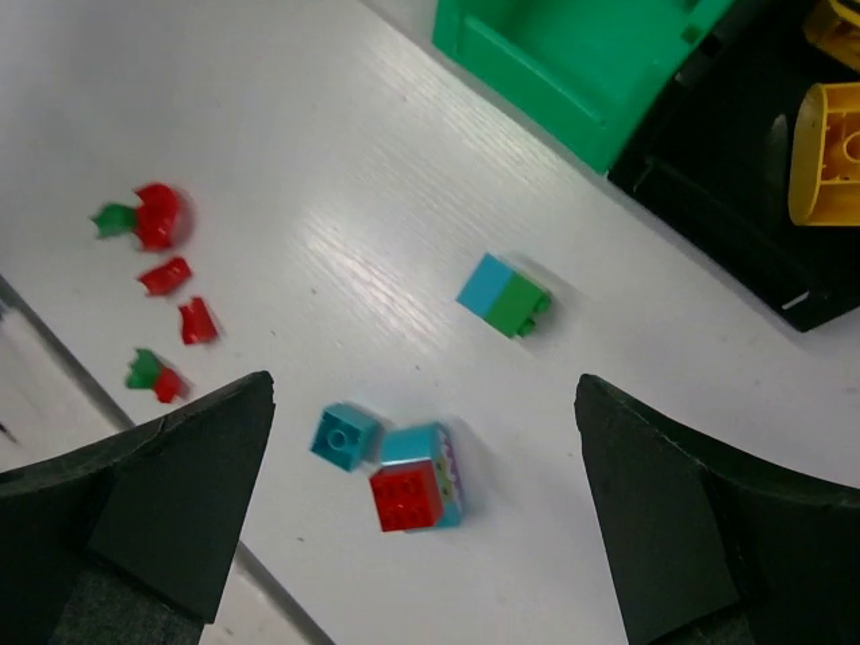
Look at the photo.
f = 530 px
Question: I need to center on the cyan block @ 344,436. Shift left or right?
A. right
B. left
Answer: B

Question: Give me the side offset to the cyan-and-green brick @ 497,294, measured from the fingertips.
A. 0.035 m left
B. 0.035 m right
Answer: B

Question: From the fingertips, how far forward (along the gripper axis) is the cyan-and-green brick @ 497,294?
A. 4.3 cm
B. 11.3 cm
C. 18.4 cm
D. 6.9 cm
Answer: B

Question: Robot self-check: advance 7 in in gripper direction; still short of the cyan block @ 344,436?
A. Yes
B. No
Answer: B

